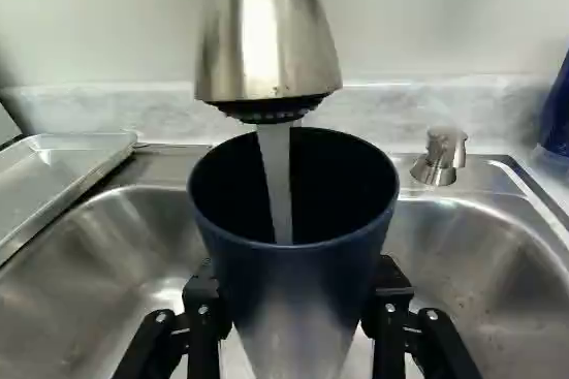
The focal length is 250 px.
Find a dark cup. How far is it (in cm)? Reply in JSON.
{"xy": [290, 290], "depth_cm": 7.7}
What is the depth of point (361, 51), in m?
0.333
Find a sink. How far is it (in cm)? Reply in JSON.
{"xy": [109, 248], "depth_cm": 34.0}
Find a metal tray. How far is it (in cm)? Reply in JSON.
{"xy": [48, 177], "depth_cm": 36.8}
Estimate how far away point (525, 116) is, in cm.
32.9
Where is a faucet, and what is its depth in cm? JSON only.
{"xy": [264, 37], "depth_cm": 7.5}
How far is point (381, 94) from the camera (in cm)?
33.9
